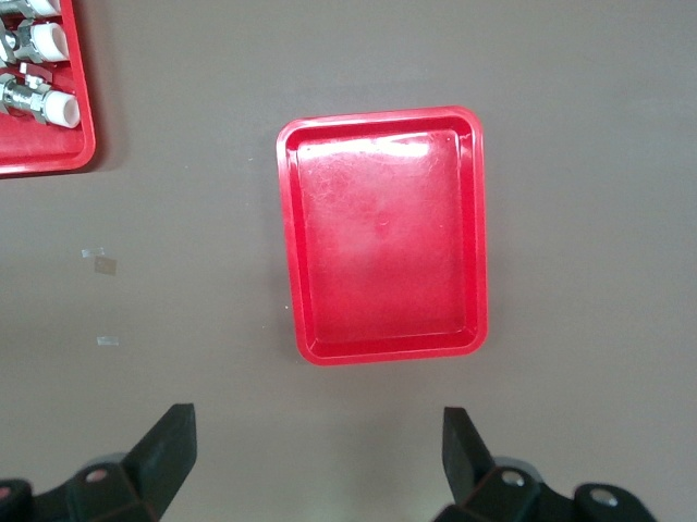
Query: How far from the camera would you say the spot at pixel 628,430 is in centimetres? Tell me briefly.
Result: The depth of the spot at pixel 628,430 is 63.5 cm.
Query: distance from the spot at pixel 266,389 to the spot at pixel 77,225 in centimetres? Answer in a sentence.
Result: The distance separating the spot at pixel 266,389 and the spot at pixel 77,225 is roughly 35.4 cm.
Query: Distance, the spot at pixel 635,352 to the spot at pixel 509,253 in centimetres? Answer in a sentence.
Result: A string stretched from the spot at pixel 635,352 to the spot at pixel 509,253 would measure 24.6 cm.
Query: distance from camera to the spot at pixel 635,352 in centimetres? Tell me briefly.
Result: The depth of the spot at pixel 635,352 is 61.5 cm.
